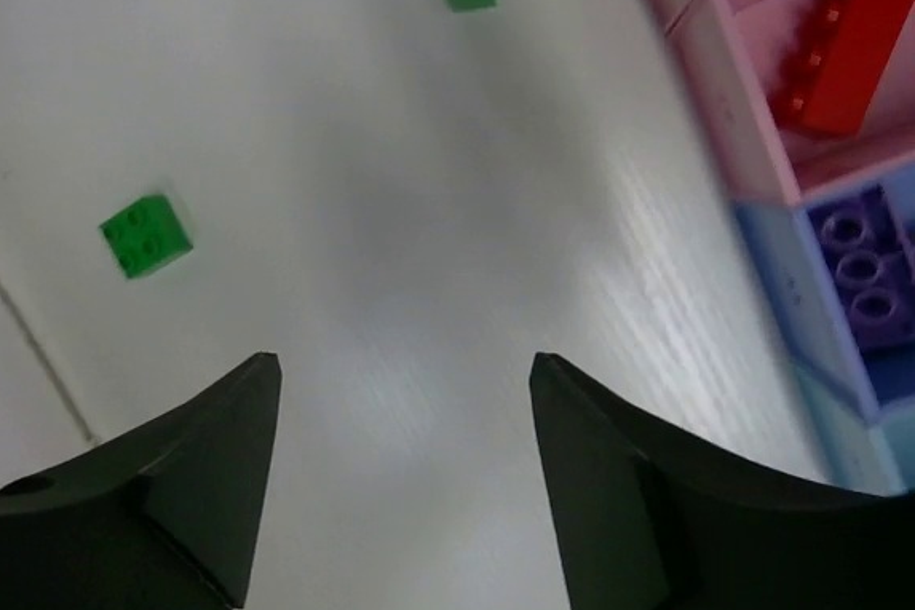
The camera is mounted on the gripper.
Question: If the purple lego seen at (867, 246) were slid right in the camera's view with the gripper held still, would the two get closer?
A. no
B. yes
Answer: A

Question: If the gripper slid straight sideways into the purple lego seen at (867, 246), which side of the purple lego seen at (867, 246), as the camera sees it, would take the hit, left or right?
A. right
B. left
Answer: B

